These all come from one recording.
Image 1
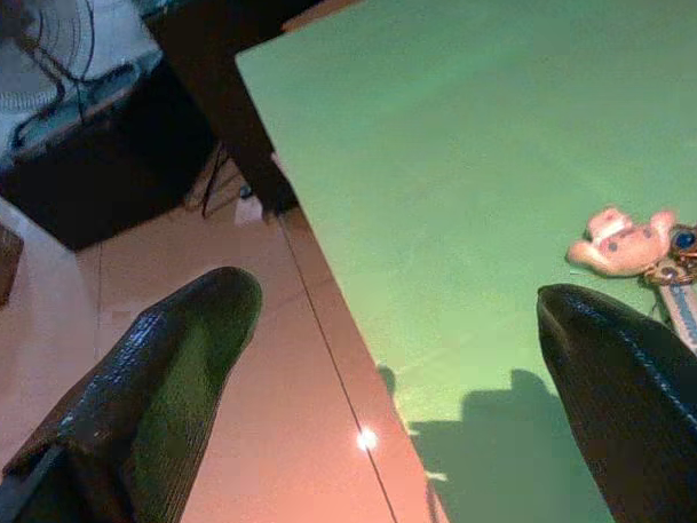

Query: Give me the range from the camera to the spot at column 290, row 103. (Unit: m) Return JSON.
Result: {"result_m": 0.446}
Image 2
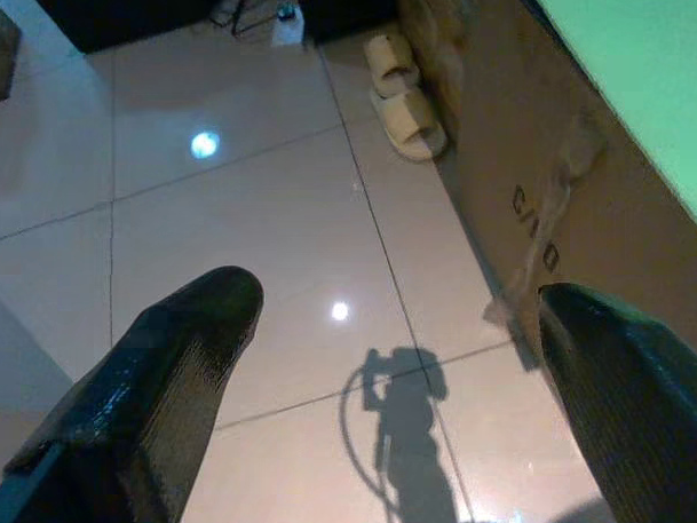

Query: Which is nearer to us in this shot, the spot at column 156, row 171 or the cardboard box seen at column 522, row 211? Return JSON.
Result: {"result": "cardboard box seen at column 522, row 211"}
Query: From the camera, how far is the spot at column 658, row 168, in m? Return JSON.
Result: {"result_m": 0.216}
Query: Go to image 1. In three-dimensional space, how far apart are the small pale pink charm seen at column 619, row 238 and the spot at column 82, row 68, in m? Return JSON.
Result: {"result_m": 1.260}
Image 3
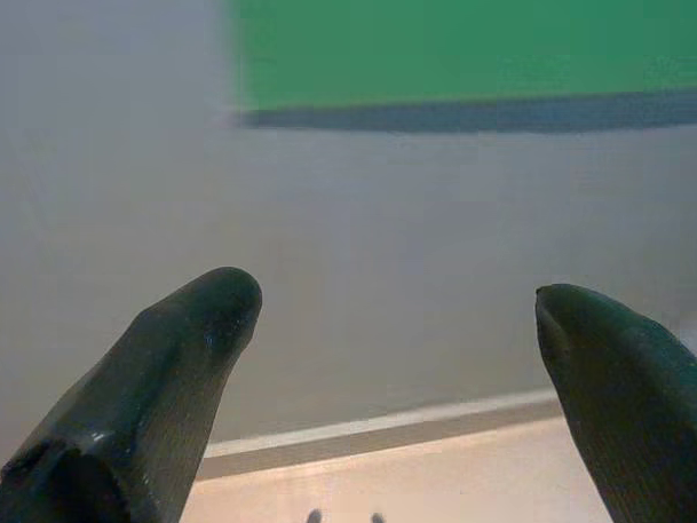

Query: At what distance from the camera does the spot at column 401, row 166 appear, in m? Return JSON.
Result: {"result_m": 0.341}
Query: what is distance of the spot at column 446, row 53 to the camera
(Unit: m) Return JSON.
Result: {"result_m": 0.275}
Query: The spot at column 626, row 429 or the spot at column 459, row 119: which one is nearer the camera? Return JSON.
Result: {"result": "spot at column 626, row 429"}
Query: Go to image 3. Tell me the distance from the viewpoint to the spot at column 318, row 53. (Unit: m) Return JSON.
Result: {"result_m": 0.265}
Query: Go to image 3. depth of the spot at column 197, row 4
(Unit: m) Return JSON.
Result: {"result_m": 0.240}
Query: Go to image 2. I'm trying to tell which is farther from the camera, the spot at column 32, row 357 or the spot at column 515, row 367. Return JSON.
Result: {"result": "spot at column 32, row 357"}
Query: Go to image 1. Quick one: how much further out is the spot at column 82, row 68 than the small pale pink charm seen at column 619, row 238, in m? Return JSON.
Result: {"result_m": 0.879}
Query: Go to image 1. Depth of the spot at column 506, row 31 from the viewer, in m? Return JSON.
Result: {"result_m": 0.429}
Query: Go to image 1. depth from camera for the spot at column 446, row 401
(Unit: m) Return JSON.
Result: {"result_m": 0.233}
